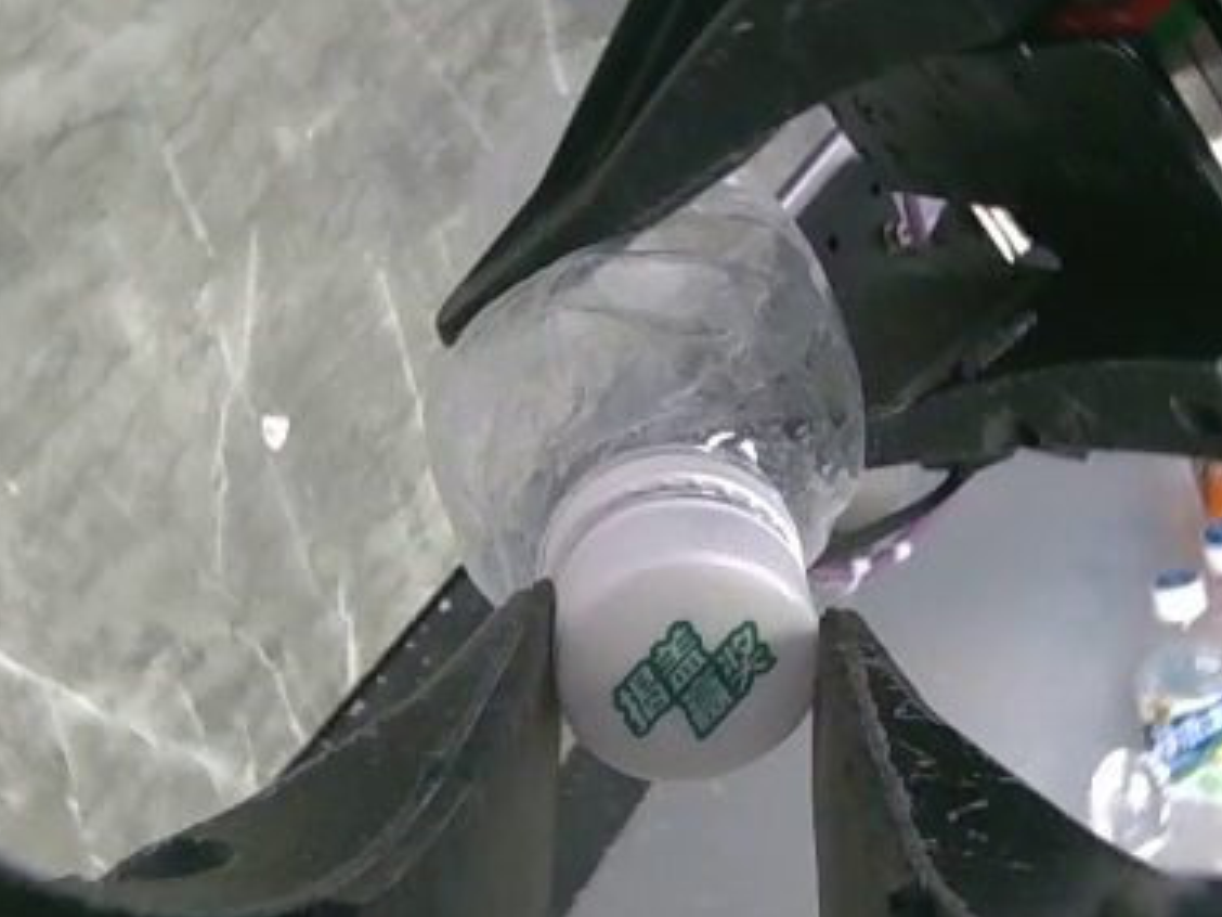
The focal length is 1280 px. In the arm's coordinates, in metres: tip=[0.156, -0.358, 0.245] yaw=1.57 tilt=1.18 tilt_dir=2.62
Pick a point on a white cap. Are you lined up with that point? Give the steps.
White cap: pixel (671, 560)
Spot straight below the gripper: (699, 624)
Gap right in the picture ≈ -0.013 m
Gap up in the picture ≈ 0.007 m
Picture right, in the arm's axes = (cos(yaw), sin(yaw)) = (cos(1.57), sin(1.57)) = (0.001, 1.000)
Picture up, in the arm's axes = (-sin(yaw), cos(yaw)) = (-1.000, 0.001)
Move = gap right * picture right + gap up * picture up = -0.013 * (0.001, 1.000) + 0.007 * (-1.000, 0.001) = (-0.007, -0.013) m
New position = tip + move = (0.156, -0.358) + (-0.007, -0.013) = (0.149, -0.371) m
Length of the move = sqrt((-0.007)^2 + (-0.013)^2) = 0.015 m
Lined up (within 0.02 m)? 0.015 < 0.02, so yes
